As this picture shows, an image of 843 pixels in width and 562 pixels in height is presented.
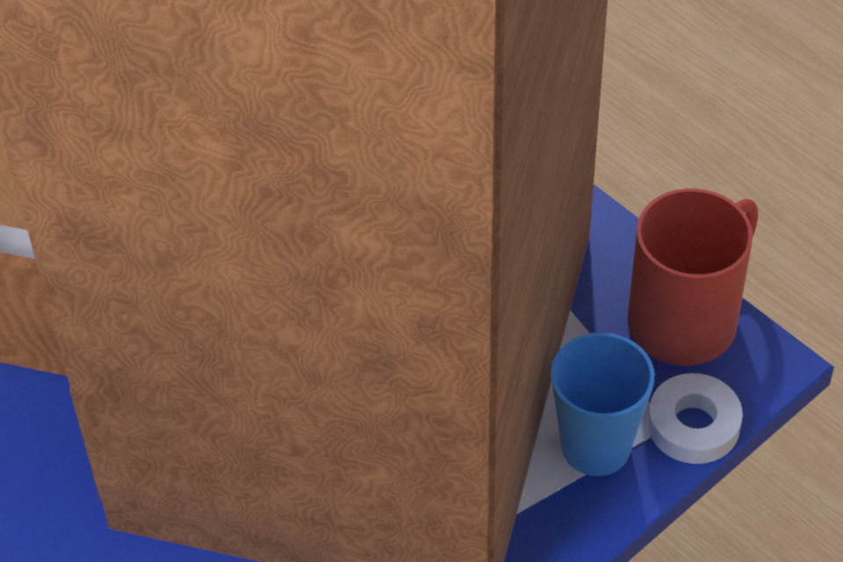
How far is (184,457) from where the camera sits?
137.4 cm

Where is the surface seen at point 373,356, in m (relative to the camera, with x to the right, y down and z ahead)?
(-0.029, 0.046, 1.219)

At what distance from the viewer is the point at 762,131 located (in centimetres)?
251.7

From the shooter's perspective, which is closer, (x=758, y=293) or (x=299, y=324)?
(x=299, y=324)

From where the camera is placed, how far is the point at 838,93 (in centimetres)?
255.4

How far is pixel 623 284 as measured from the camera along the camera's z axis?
63.65 inches

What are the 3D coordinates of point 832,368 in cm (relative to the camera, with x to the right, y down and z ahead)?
(32.0, 6.8, 156.4)

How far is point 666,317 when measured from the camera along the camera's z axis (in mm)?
1524

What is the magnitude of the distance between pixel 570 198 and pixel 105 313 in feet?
1.19

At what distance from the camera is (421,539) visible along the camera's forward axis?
1.38 metres

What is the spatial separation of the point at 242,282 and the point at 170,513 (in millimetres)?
307

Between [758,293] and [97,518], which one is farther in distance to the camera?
[758,293]

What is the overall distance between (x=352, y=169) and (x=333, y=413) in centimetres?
24.5

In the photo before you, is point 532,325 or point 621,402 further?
point 621,402

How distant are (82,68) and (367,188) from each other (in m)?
0.17

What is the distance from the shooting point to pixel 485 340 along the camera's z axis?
3.862 ft

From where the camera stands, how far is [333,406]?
4.182 ft
